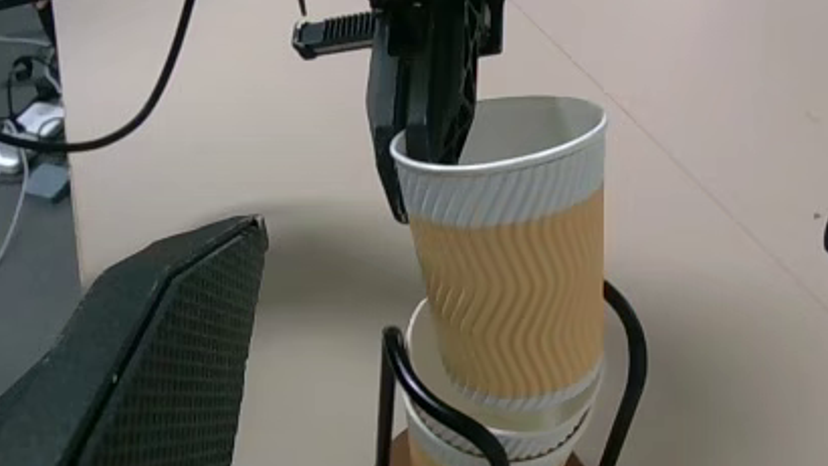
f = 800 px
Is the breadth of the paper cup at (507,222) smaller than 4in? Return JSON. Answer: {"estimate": true}
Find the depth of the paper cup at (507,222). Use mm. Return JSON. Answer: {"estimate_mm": 221}
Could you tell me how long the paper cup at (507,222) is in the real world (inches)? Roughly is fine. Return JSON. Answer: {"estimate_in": 4}
